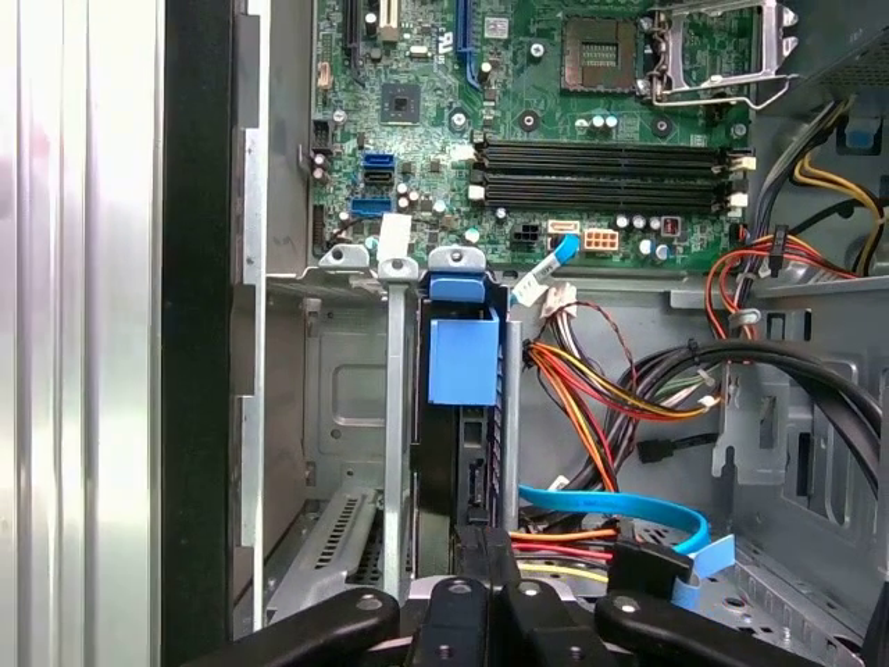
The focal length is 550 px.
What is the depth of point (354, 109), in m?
0.304
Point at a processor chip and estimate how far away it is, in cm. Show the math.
Location: (597, 45)
Edge pixels: (563, 53), (636, 55)
Apparent size = √((636 − 563)² + (55 − 53)²) = 73 px
Physical size ≈ 4.0 cm
Depth = focal length × physical size / apparent size = 550 × 4.0 / 73 = 30.1 cm
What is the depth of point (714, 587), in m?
0.250
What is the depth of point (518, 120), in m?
0.305
